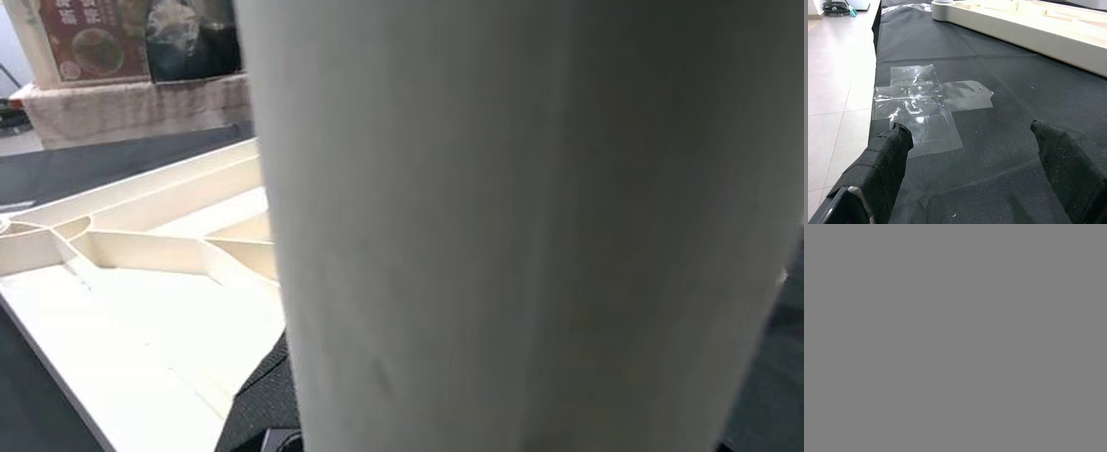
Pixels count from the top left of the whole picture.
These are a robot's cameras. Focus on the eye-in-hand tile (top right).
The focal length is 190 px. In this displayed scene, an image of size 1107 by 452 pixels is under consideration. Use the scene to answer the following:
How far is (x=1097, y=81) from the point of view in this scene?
0.270 meters

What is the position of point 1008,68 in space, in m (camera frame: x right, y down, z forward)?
(0.072, -0.065, 0.284)

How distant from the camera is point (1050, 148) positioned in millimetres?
86

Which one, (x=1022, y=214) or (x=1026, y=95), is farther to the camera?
(x=1026, y=95)

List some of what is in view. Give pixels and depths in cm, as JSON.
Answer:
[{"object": "tape", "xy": [925, 100], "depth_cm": 20.4}]

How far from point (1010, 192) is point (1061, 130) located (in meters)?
0.067

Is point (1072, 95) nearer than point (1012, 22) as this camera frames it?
Yes

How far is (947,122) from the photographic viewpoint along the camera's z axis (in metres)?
0.179

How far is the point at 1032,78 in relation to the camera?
264 millimetres

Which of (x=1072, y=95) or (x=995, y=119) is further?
(x=1072, y=95)

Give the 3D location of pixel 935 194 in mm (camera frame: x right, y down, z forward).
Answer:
(-16, 53, 124)

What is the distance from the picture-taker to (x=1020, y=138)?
0.557ft

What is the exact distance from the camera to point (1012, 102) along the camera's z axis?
8.42 inches

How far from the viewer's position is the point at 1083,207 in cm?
6.6

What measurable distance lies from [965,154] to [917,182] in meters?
0.042

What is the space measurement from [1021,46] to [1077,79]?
123 millimetres

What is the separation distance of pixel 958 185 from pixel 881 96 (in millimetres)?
129

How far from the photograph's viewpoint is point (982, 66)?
0.925 ft
